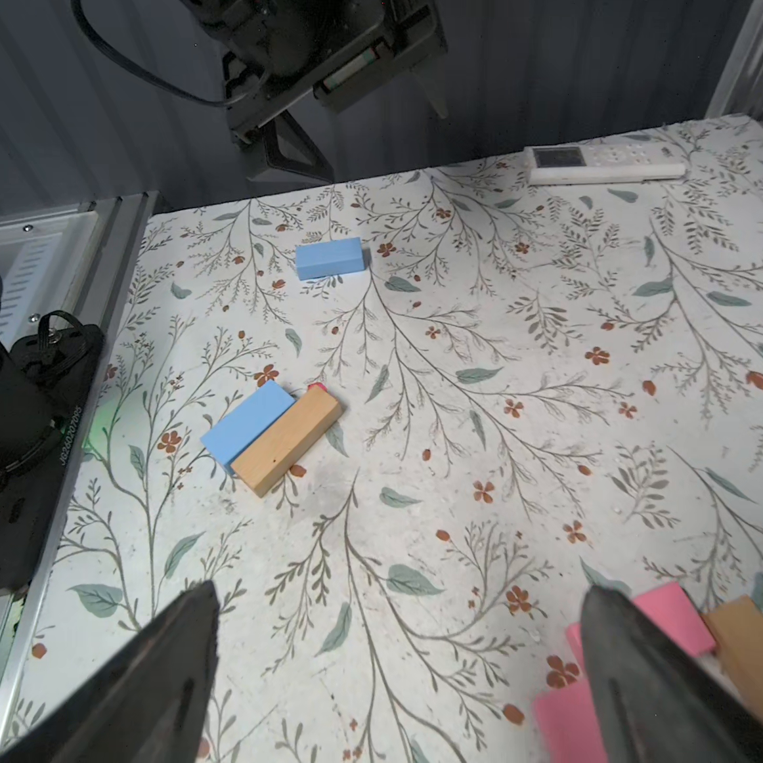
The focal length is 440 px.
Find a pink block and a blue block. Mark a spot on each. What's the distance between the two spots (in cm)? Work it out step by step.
Pink block: pixel (566, 706), depth ≈ 19.5 cm
Blue block: pixel (326, 258), depth ≈ 39.2 cm
Gap across the image ≈ 26.9 cm
Depth gap = 39.2 - 19.5 = 19.7 cm
Total distance = √(gap across the image² + depth gap²) = √(26.9² + 19.7²) = 33.3 cm
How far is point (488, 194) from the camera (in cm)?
46.5
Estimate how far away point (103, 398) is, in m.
0.33
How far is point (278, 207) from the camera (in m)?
0.48
